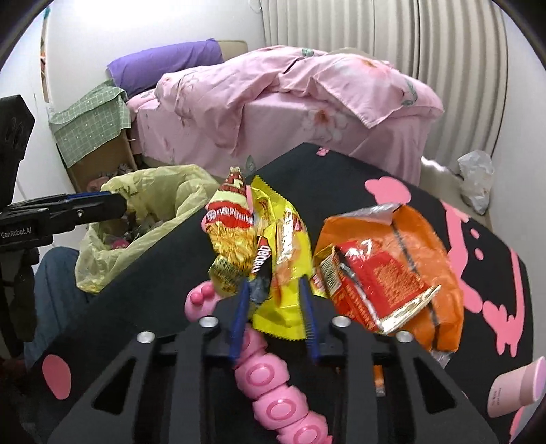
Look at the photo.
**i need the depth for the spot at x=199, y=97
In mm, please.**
About 454 mm

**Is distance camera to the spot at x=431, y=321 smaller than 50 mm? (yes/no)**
No

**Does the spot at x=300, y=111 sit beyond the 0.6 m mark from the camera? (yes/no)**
No

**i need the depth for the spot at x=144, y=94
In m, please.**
About 1.087 m

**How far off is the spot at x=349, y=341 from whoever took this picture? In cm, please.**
About 6.4 cm

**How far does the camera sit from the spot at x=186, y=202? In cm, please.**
About 24.7 cm

